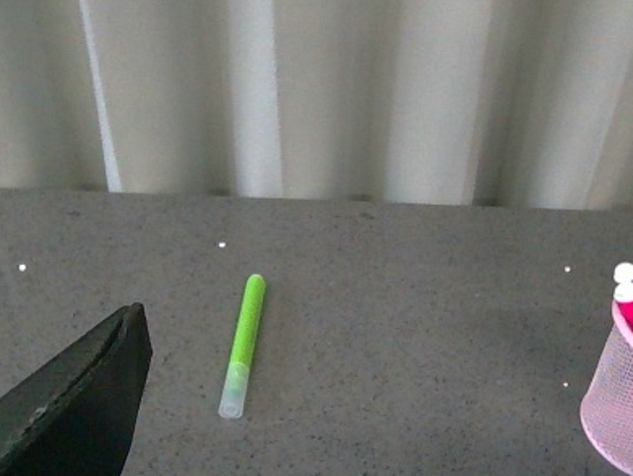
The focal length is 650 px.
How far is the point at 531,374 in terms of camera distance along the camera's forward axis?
1.533 feet

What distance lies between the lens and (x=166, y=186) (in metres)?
0.668

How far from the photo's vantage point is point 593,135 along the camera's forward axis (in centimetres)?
59.8

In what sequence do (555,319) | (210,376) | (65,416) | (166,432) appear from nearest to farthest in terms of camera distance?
(65,416), (166,432), (210,376), (555,319)

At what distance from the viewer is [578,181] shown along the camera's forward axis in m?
0.631

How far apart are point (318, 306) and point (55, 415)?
0.449 metres

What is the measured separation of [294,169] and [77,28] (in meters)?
0.230

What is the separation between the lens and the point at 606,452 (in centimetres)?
41.0

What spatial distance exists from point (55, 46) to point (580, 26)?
18.86 inches

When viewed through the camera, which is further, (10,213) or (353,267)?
(10,213)

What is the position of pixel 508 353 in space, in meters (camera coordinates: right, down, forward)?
(0.144, 0.086, 0.485)

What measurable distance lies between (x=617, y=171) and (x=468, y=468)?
384 millimetres

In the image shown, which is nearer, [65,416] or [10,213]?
[65,416]

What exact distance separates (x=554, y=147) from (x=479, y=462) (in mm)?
341

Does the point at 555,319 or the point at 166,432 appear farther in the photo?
the point at 555,319

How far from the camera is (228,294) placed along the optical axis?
532 millimetres

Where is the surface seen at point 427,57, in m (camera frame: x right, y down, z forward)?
(0.098, -0.159, 0.559)

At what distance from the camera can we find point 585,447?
1.371 feet

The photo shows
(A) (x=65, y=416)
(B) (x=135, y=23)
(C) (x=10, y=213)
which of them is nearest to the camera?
(A) (x=65, y=416)

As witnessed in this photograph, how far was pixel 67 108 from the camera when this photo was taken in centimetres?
64.4

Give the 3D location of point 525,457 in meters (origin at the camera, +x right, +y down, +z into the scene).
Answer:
(0.132, 0.138, 0.412)

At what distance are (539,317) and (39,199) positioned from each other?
479mm

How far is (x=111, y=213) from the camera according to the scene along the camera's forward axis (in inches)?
24.62
